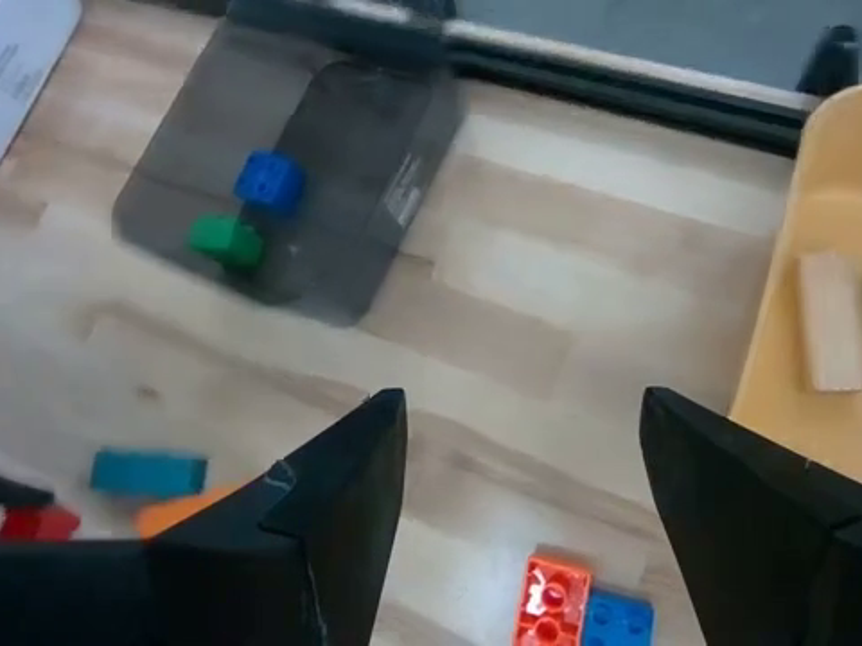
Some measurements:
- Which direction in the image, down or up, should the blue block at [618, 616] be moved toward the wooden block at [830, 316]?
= up
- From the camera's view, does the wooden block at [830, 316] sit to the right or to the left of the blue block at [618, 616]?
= right
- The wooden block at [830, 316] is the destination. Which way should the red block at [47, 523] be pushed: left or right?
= right
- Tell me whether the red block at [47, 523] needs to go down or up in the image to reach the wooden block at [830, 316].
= up
